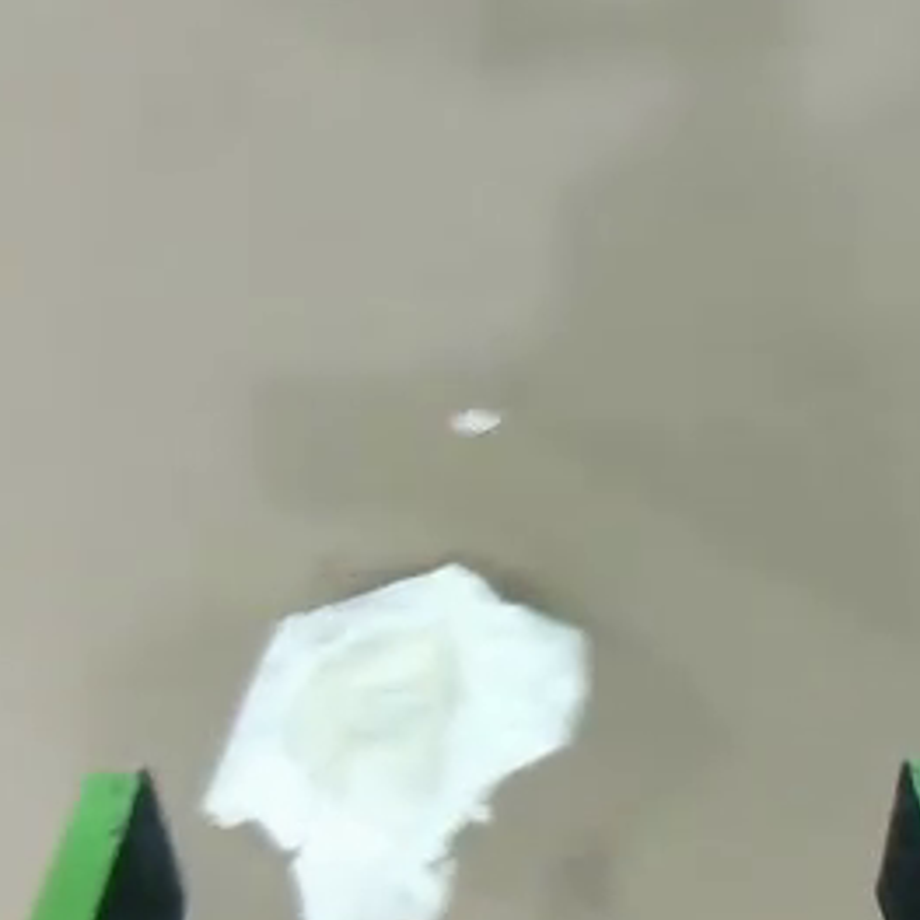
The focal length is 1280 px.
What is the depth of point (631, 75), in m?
0.23
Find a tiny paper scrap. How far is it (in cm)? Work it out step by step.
Position in the image: (397, 701)
Endpoints: (264, 663), (480, 818)
Size in pixels = √((480 - 264)² + (818 - 663)²) = 266 px
Physical size ≈ 5.8 cm
Depth = focal length · physical size / size in pixels = 1280 · 5.8 / 266 = 27.9 cm
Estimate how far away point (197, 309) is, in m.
0.24
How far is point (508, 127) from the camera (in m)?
0.23
